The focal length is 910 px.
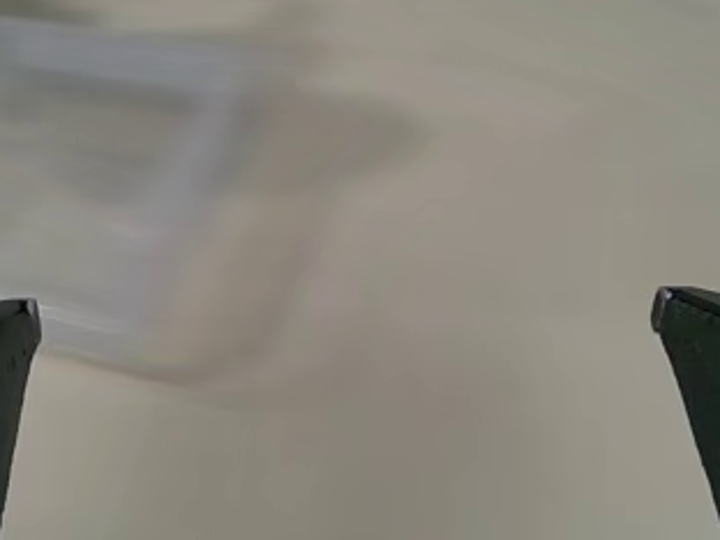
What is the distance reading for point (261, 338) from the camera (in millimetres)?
263

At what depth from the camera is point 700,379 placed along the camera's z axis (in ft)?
0.32

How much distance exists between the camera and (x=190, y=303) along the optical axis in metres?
0.27

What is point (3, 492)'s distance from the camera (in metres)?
0.09

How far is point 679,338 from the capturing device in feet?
0.34

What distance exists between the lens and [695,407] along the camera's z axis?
0.325 ft

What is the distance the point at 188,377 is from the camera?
246 mm

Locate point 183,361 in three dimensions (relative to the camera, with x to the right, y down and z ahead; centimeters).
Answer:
(-5.0, 2.5, 25.2)

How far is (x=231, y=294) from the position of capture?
278 mm

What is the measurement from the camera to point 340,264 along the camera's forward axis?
0.29 m
